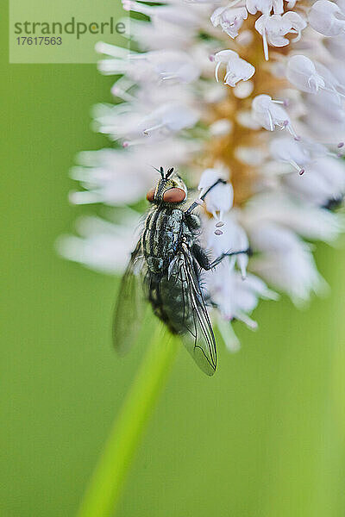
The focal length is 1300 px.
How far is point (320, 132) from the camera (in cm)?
7.8
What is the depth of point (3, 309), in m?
0.100
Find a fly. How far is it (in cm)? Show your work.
Position in the image: (170, 274)
Opposite edges: (170, 169), (204, 372)
Size in the image = √((204 − 170)² + (372 − 169)²) = 206 px
Actual size ≈ 1.2 cm
Distance from the camera = focal length × actual size / size in the image = 1300 × 1.2 / 206 = 7.6 cm
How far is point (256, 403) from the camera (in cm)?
10.1
